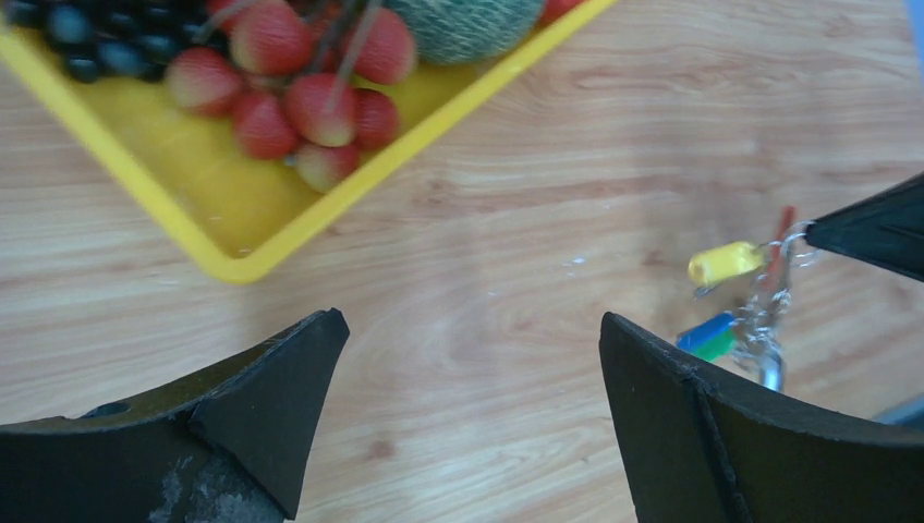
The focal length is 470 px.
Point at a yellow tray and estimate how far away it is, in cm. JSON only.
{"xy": [232, 204], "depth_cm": 27.7}
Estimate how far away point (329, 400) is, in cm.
28.6
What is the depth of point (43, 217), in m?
0.24
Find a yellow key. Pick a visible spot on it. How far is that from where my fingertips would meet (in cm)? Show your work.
Where the fingertips would meet: pixel (466, 321), depth: about 14.9 cm
Yellow key: pixel (729, 260), depth: about 31.1 cm
Ahead = object depth - fingertip depth = 31.1 - 14.9 = 16.2 cm
Right of the fingertips: about 17.4 cm
Down from the fingertips: about -2.1 cm
Distance = sqrt(ahead^2 + right^2 + down^2) = sqrt(16.2^2 + 17.4^2 + (-2.1)^2) = 23.9 cm
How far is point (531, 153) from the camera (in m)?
0.36
